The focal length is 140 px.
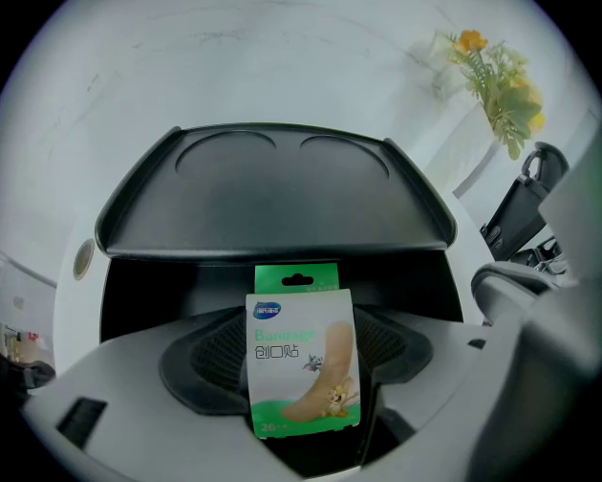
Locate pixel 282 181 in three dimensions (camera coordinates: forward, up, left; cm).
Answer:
(8.7, 3.8, 1.2)

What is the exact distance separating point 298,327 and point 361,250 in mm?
57

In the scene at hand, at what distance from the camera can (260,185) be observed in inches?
3.27

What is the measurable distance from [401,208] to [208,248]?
0.402 feet

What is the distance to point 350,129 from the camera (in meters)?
0.19

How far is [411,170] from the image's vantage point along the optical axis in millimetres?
107

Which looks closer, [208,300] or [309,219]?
[309,219]

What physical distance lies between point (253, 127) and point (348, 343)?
191mm

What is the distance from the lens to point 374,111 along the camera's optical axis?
0.17m

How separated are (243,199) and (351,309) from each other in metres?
0.09

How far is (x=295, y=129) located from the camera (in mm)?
121

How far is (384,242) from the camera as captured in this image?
0.244 ft

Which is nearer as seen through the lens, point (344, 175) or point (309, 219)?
point (309, 219)

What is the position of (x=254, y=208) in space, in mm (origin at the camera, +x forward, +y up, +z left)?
(75, 18, 25)

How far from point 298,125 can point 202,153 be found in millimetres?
92

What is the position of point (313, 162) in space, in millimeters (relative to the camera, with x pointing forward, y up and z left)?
(101, 60, -10)

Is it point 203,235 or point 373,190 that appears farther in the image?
point 373,190

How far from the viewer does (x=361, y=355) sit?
7.0cm

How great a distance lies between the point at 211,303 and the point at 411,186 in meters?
0.20

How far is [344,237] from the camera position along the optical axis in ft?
0.24

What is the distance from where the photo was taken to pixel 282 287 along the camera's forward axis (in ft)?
0.30
